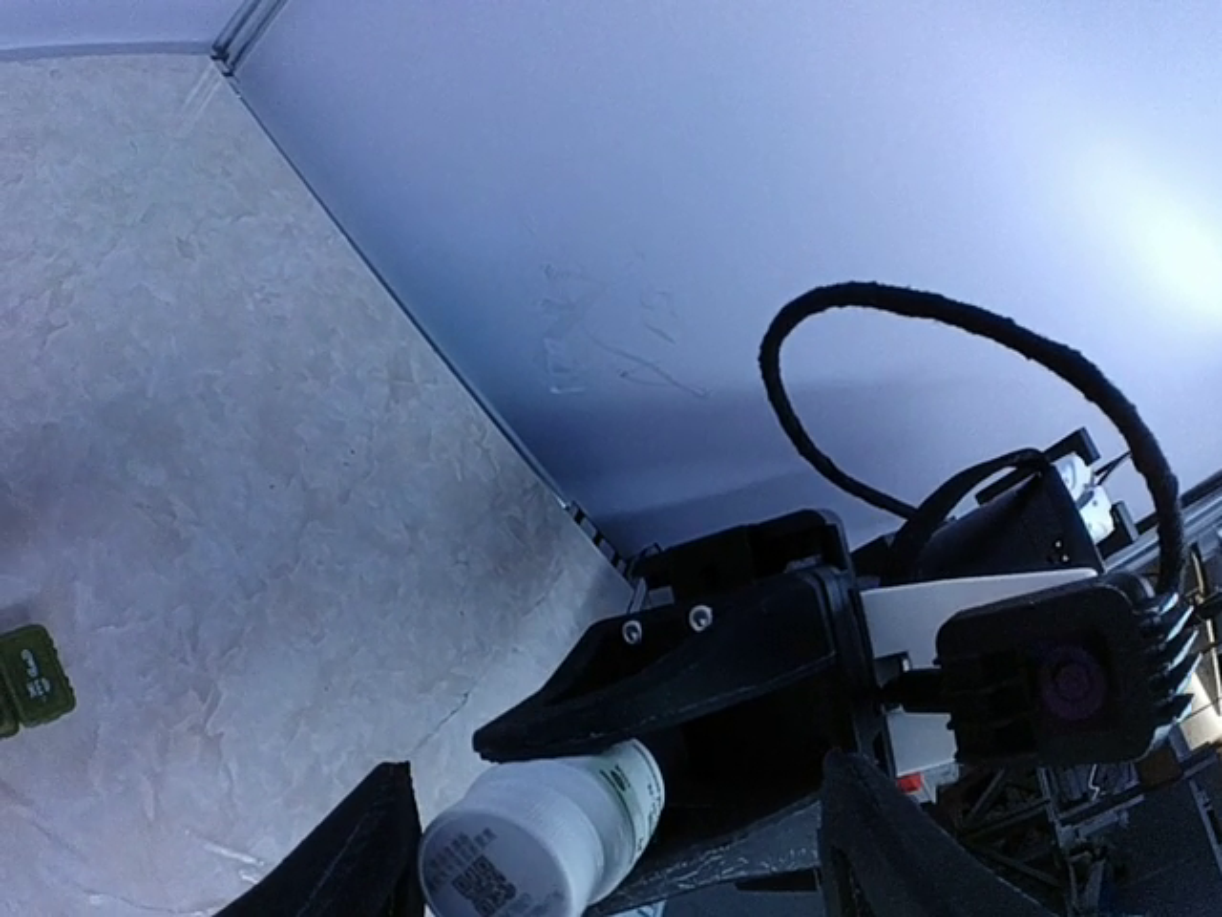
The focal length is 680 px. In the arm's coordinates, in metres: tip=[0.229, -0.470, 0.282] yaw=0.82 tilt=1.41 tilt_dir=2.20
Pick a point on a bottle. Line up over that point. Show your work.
Bottle: pixel (545, 835)
Spot straight below the gripper: (600, 800)
Error right in the picture ≈ -0.014 m
Error up in the picture ≈ -0.010 m
Picture right, in the arm's axes = (cos(yaw), sin(yaw)) = (cos(0.82), sin(0.82)) = (0.682, 0.731)
Picture up, in the arm's axes = (-sin(yaw), cos(yaw)) = (-0.731, 0.682)
Move = error right * picture right + error up * picture up = -0.014 * (0.682, 0.731) + (-0.010) * (-0.731, 0.682) = (-0.002, -0.017) m
New position = tip + move = (0.229, -0.470) + (-0.002, -0.017) = (0.227, -0.487) m
Distance to move = sqrt((-0.002)^2 + (-0.017)^2) = 0.017 m
Lined up already (within 0.02 m)? 0.017 < 0.02, so yes
